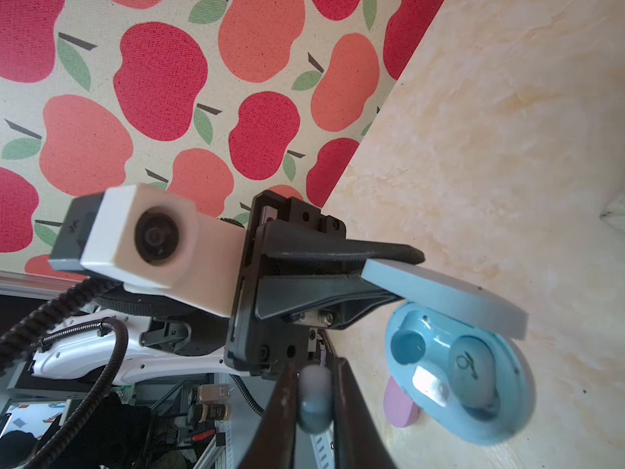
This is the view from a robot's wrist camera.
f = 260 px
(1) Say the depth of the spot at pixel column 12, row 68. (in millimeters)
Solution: 392
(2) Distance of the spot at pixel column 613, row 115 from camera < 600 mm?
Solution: Yes.
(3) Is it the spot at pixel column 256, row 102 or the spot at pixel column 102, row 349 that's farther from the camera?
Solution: spot at pixel column 256, row 102
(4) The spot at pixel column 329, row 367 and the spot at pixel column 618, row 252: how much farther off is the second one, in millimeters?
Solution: 137
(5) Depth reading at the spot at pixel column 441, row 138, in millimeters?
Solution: 406
